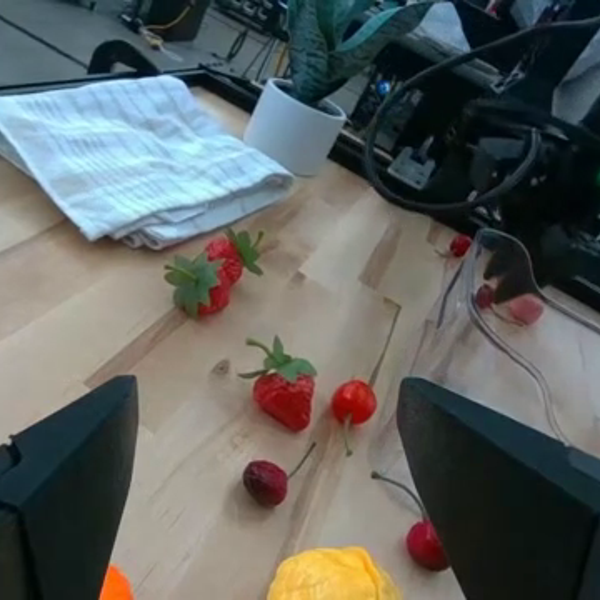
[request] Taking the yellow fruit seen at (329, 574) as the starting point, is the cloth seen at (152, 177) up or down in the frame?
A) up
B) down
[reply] A
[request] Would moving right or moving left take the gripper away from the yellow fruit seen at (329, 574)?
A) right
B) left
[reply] B
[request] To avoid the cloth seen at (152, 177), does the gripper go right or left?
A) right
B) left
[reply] A
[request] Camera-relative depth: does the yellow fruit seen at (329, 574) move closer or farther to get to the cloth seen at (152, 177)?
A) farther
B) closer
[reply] A
